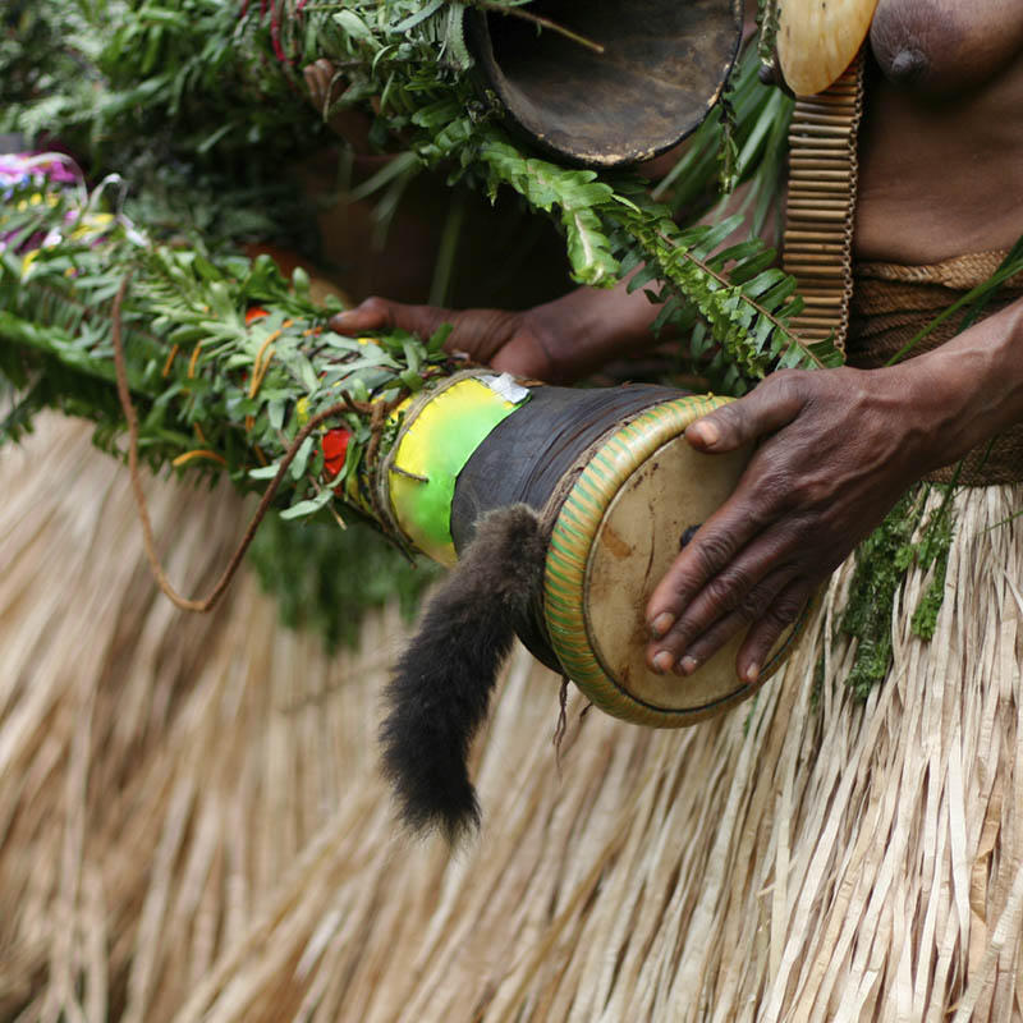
**Question:** Could you check which is nearer to the camera, the ribbed bark strap located at [822, 206] or the black fur tassel located at [459, 670]?
(1) the black fur tassel
(2) the ribbed bark strap
**Answer:** (1)

**Question:** So how long's the black fur tassel located at [459, 670]?
(1) 16 centimeters
(2) 11 centimeters
(3) 31 centimeters
(4) 22 centimeters
**Answer:** (1)

**Question:** How wide is the black fur tassel located at [459, 670], so I know how far to open the claw?
(1) 5 centimeters
(2) 2 centimeters
**Answer:** (1)

